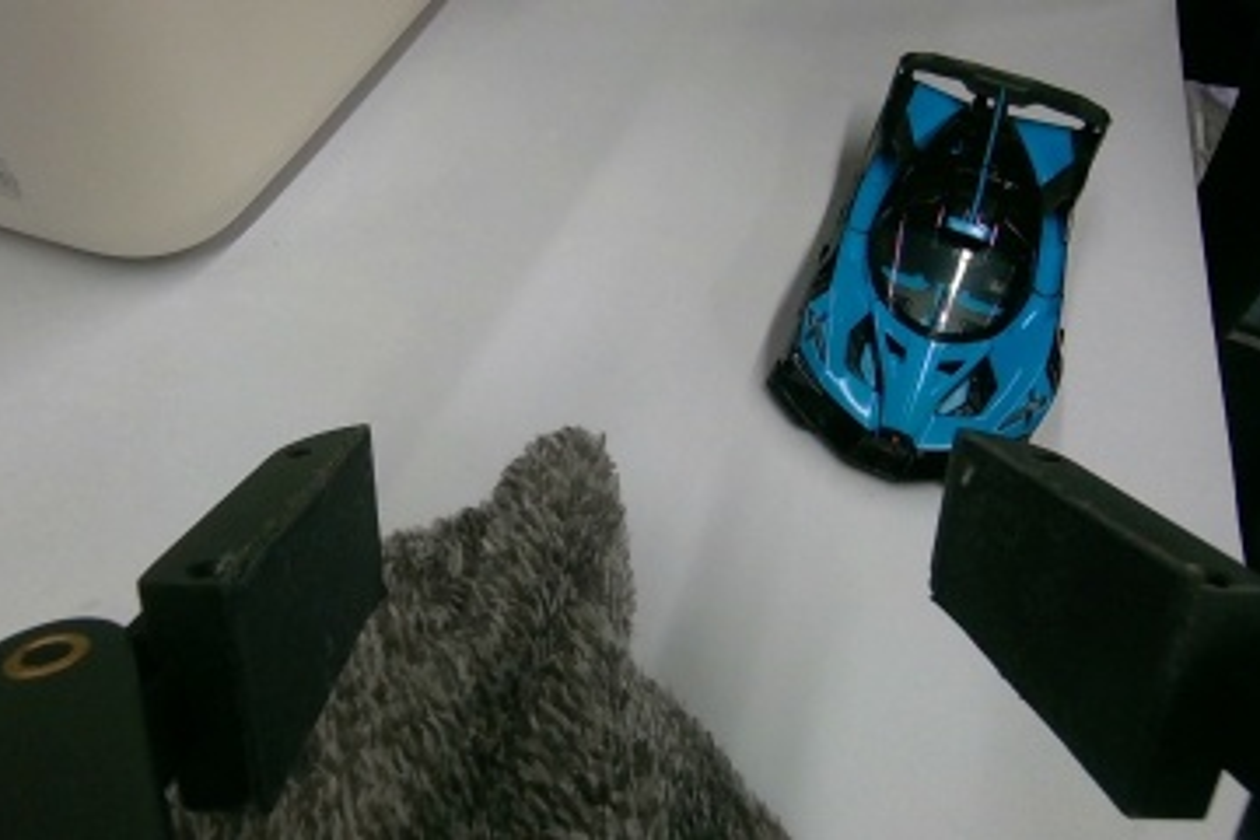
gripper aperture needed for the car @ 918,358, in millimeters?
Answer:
66mm, roughly.
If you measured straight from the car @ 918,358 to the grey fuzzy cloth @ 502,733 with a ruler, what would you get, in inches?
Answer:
Approximately 5.5in.
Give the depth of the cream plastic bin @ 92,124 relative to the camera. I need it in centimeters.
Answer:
17.3cm or so.
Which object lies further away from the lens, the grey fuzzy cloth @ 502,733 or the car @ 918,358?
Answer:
The more distant is the car.
